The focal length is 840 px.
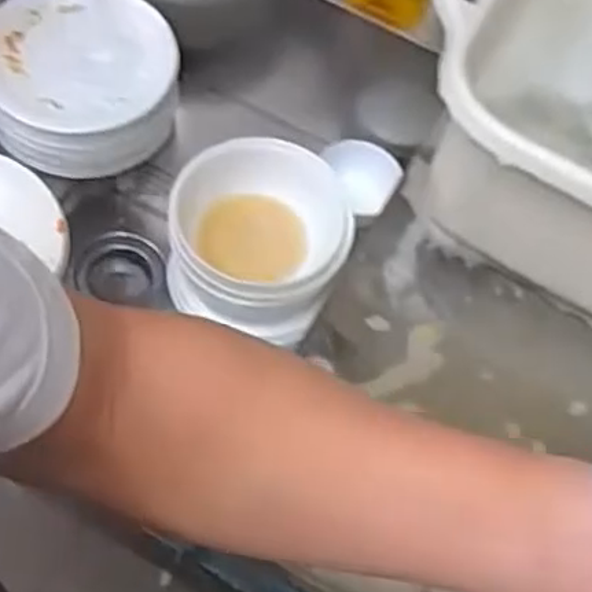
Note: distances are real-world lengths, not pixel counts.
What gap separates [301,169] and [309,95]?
23.4 cm

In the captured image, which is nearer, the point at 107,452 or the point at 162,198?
the point at 107,452

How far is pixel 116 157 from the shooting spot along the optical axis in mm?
991

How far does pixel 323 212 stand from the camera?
960 mm

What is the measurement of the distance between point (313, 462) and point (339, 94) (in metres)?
0.837

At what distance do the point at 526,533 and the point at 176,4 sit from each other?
926 mm

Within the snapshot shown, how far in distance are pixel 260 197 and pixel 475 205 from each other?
27.9cm

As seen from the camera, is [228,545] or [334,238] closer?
[228,545]

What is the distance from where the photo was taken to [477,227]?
2.521 feet

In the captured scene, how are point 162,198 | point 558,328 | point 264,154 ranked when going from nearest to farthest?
point 558,328 < point 264,154 < point 162,198

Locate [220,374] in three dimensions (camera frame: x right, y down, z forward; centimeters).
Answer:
(-3.3, 3.4, 35.7)

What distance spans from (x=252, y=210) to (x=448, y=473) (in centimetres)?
63.4

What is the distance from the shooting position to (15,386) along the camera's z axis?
29.1 cm

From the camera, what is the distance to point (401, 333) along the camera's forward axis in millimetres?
771

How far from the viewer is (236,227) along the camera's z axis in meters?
0.961

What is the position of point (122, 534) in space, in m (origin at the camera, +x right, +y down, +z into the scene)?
(-0.308, 0.426, 1.429)

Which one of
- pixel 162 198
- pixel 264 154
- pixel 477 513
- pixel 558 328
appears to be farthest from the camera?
pixel 162 198

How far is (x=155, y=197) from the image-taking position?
1109mm

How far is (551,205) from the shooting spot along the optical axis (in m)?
0.689

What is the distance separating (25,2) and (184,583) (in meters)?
0.950

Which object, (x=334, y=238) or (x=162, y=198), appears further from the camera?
(x=162, y=198)

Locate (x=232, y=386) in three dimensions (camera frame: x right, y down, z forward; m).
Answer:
(-0.027, 0.039, 0.355)

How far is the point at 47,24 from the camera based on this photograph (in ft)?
3.378
